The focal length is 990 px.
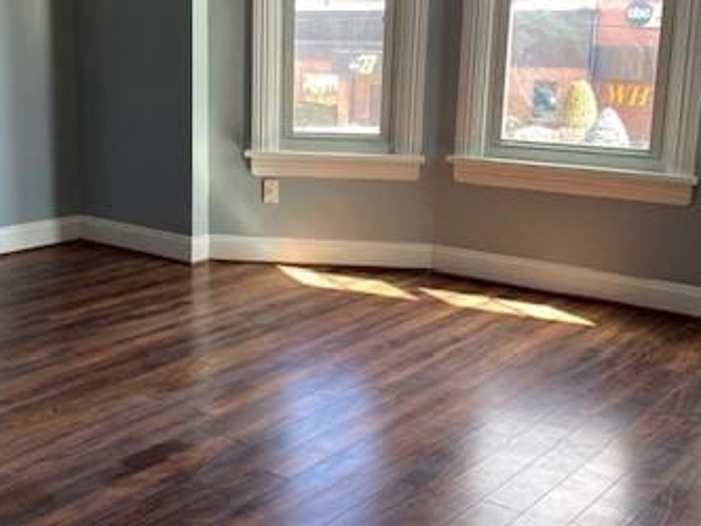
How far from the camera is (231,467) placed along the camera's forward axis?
2816 millimetres

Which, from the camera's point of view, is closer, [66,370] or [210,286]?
[66,370]

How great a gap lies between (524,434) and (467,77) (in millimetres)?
2314

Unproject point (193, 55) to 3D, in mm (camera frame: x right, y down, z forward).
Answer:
(-811, -1064, 5073)

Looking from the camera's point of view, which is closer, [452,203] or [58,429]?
[58,429]

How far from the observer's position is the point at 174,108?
5196 millimetres

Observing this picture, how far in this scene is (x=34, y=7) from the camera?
5309mm

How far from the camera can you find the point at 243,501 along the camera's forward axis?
262 cm

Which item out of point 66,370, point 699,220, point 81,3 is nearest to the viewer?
point 66,370

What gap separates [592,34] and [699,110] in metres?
0.62

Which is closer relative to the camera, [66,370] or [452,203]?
[66,370]

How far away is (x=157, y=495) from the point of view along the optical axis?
263 cm

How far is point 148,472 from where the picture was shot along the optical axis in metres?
2.77

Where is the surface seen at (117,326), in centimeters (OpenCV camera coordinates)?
(-99, 27, 414)

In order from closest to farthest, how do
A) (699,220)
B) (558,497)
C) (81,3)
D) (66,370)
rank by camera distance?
(558,497)
(66,370)
(699,220)
(81,3)

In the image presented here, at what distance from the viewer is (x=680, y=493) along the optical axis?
9.19 feet

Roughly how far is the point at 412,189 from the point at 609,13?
127 centimetres

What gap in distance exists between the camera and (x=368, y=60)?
16.9 feet

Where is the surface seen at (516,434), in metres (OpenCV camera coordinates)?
(0.52, 0.54, 3.16)

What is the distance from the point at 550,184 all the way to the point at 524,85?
1.66 ft

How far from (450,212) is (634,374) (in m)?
1.64

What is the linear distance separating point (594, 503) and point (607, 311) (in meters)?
2.04

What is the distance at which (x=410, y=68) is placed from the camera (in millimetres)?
5045
